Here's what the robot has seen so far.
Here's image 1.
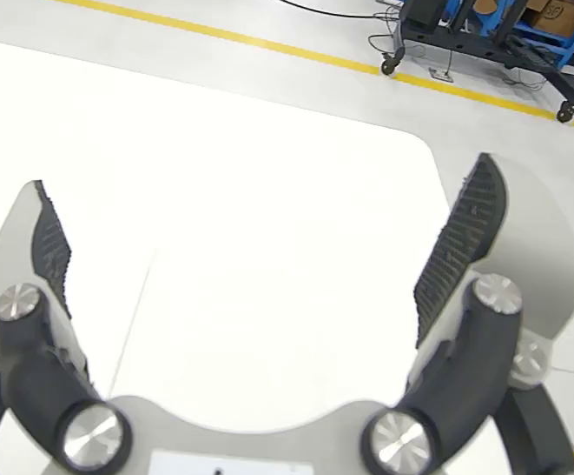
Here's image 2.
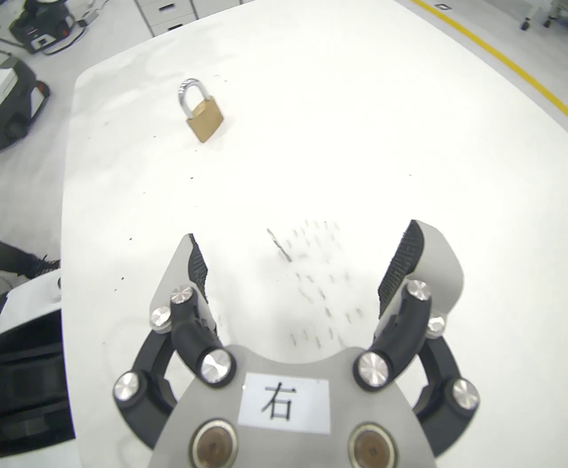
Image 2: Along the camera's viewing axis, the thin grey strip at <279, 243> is 0.2 m out.
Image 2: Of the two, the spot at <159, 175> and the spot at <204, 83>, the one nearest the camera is the spot at <159, 175>.
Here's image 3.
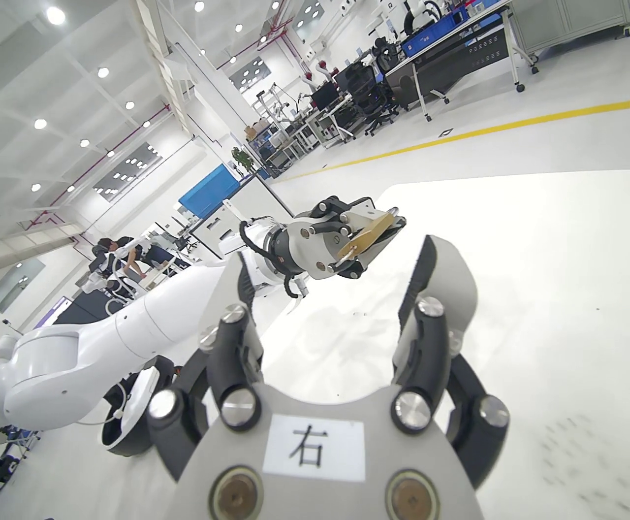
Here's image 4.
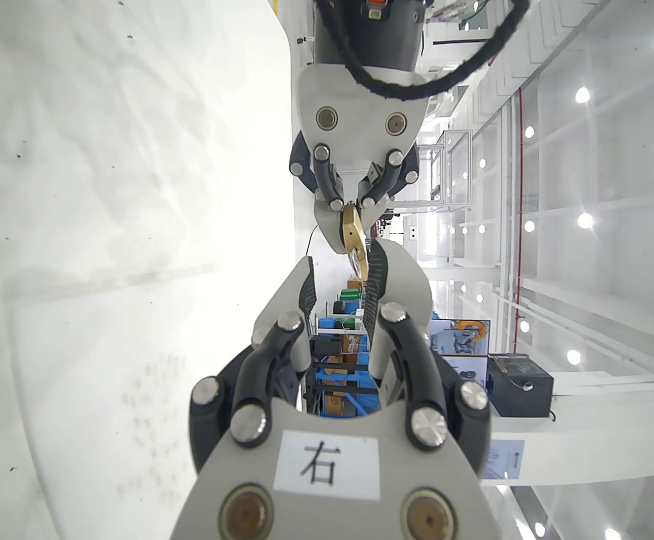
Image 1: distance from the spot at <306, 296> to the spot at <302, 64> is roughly 1.9 m
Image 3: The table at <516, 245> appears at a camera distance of 0.3 m.
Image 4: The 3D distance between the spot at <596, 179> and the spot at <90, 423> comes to 5.8 m.
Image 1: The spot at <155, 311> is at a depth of 0.3 m.
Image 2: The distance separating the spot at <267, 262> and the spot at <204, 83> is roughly 0.3 m.
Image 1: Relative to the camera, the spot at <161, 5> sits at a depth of 2.1 m.
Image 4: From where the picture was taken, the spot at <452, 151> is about 3.5 m away.
